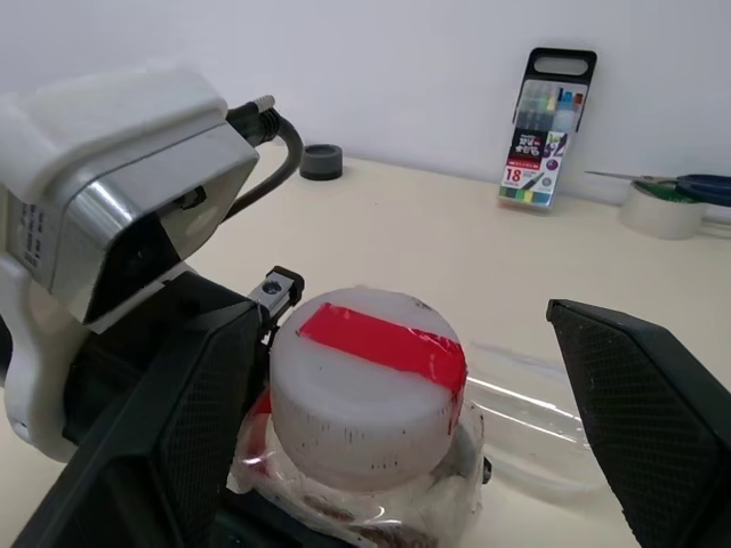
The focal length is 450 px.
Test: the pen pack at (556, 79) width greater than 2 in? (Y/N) Y
